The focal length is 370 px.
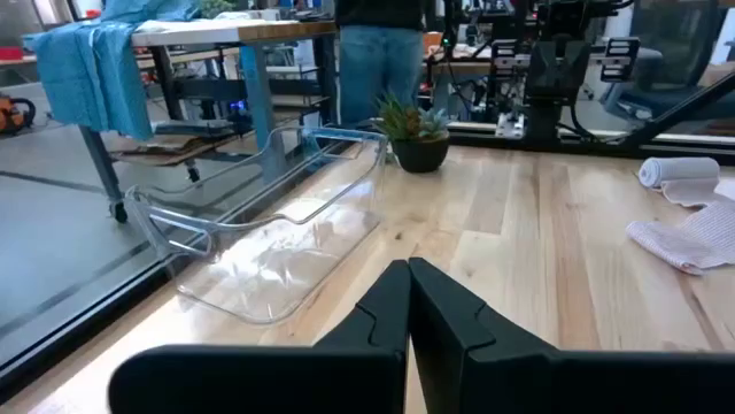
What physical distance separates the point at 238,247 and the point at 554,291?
33.2 centimetres

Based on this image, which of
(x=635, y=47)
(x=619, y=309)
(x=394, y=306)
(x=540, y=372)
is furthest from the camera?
(x=635, y=47)

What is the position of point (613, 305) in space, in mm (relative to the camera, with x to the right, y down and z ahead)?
(210, 82, 317)

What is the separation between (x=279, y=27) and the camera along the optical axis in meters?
1.10

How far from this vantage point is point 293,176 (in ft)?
1.88

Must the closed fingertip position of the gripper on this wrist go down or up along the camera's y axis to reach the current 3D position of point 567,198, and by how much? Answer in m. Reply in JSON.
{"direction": "up", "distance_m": 0.036}

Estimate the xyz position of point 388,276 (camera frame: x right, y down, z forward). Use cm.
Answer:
(0.4, 1.6, 9.1)

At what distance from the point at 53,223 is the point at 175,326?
99.14 inches

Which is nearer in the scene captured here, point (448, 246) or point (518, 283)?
point (518, 283)

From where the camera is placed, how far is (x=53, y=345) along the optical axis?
11.54 inches

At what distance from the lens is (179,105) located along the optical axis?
1.96 meters

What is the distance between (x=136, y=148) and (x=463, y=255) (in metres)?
2.01

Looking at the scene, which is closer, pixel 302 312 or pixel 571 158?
pixel 302 312

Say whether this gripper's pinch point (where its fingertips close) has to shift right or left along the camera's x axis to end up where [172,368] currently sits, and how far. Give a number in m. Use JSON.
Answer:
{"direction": "left", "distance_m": 0.028}

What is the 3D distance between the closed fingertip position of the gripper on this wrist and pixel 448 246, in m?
0.31

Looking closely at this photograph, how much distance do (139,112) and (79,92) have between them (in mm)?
227

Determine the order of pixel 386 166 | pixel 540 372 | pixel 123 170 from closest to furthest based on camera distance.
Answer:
pixel 540 372 → pixel 386 166 → pixel 123 170

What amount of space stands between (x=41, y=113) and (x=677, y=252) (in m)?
4.78

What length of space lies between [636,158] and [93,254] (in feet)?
7.33

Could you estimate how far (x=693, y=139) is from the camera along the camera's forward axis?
2.153 feet

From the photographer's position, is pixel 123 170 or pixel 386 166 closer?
pixel 386 166

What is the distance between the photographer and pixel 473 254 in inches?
15.44

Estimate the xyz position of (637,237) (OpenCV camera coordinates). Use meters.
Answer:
(0.296, 0.030, 0.408)

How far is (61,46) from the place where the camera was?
1198 mm

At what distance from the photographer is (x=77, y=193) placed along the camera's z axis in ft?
8.34

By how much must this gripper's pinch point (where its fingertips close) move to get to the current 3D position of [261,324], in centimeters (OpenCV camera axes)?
(-10.3, 7.8, 20.6)

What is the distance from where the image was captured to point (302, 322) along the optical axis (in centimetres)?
31.6
